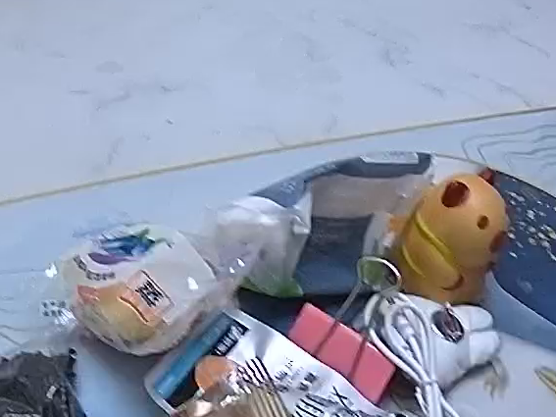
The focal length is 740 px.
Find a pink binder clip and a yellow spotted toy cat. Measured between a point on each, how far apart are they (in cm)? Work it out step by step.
Pink binder clip: pixel (345, 352), depth ≈ 32.6 cm
Yellow spotted toy cat: pixel (451, 230), depth ≈ 34.2 cm
Difference across the image ≈ 7.4 cm
Depth difference = 34.2 − 32.6 = 1.6 cm
Straight-line distance = √(difference across the image² + depth difference²) = √(7.4² + 1.6²) = 7.6 cm
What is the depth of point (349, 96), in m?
0.528
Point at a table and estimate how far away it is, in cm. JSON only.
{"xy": [162, 62], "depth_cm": 52.2}
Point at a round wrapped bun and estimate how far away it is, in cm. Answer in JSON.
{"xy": [138, 288], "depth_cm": 28.6}
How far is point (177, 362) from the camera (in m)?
0.307
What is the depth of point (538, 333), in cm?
38.4
